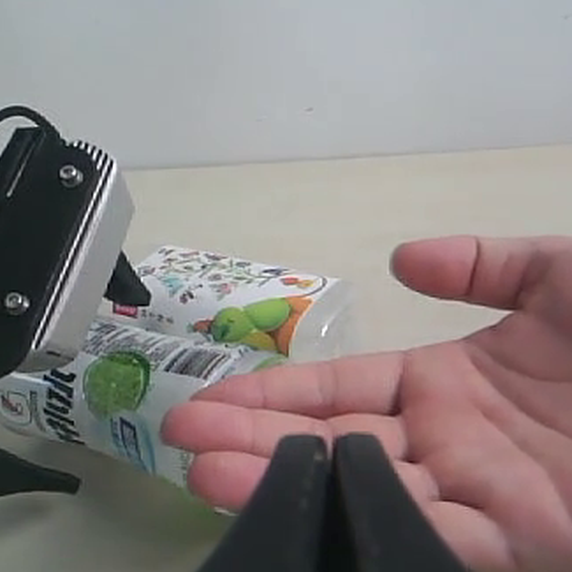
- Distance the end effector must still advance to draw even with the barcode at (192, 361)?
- 20.6 cm
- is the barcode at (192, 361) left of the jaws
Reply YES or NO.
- YES
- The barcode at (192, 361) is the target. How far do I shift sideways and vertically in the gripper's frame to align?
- left 5.1 cm, down 8.5 cm
